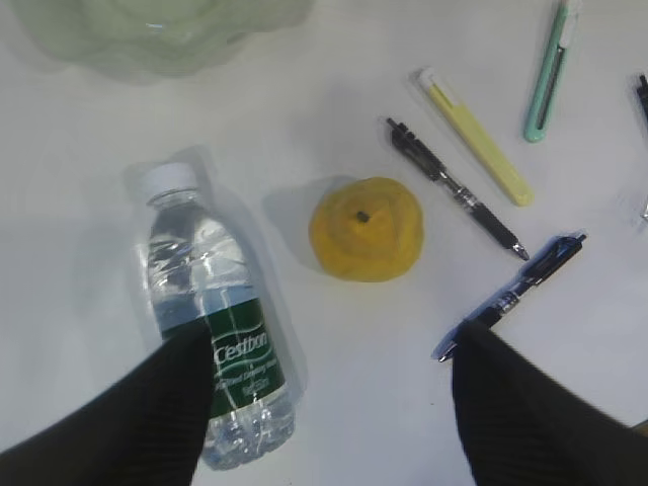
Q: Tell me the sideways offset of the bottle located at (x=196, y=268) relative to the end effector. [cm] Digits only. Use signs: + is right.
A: -7.6
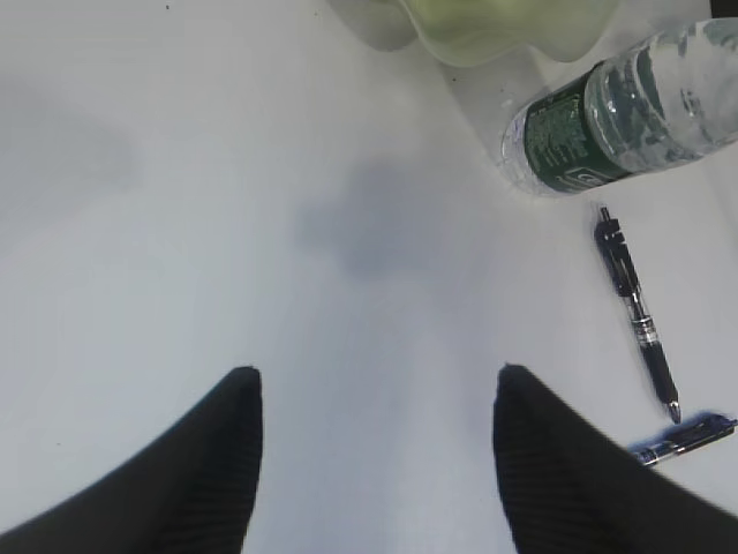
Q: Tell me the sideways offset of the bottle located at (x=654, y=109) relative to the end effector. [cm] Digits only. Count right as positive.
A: 11.9
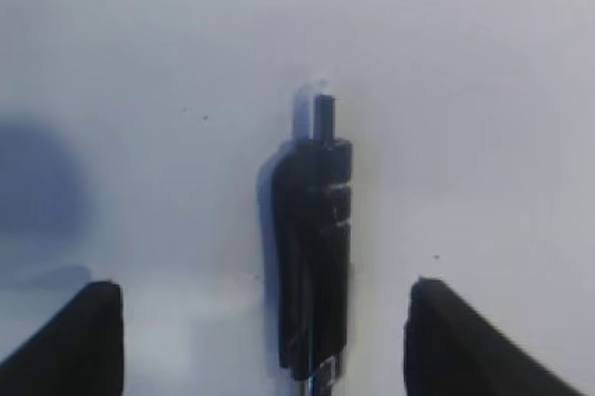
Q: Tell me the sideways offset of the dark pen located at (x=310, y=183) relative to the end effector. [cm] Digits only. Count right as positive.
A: 0.9
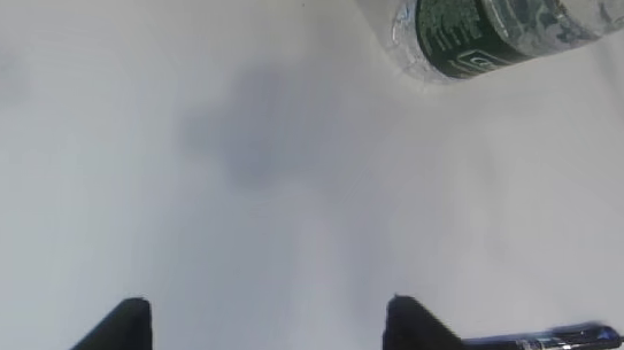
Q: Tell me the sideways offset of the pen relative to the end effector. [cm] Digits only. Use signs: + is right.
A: 21.1
